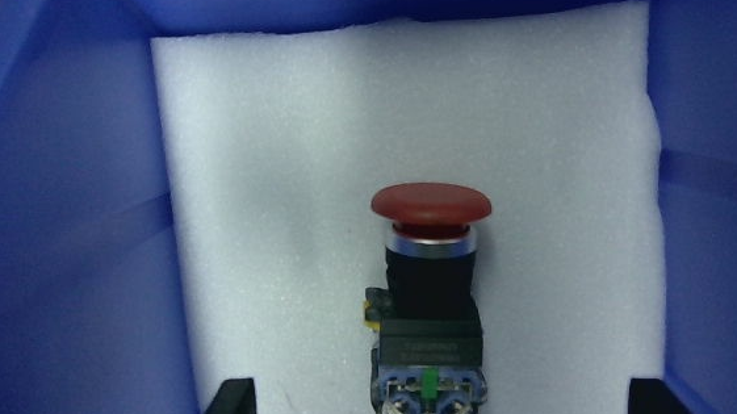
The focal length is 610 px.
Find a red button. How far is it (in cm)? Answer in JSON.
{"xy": [424, 209], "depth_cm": 18.3}
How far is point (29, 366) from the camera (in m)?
0.13
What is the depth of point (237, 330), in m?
0.22
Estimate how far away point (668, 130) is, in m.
0.20
